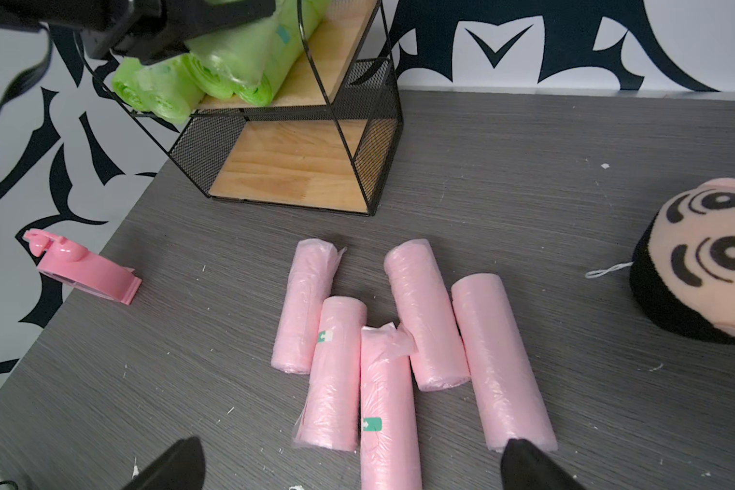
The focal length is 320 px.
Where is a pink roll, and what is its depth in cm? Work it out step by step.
Pixel: (508, 398)
Edges: (472, 376), (527, 357)
Apparent size = √((527 - 472)² + (376 - 357)²) = 58 px
Physical size ≈ 4.7 cm
Depth = focal length × physical size / apparent size = 320 × 4.7 / 58 = 25.9 cm
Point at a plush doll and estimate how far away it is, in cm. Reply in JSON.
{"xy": [734, 272], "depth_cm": 21.0}
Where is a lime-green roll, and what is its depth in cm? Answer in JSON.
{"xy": [125, 87], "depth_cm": 35.0}
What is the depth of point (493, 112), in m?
0.449
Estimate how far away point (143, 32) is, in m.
0.175
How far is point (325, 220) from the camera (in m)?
0.452
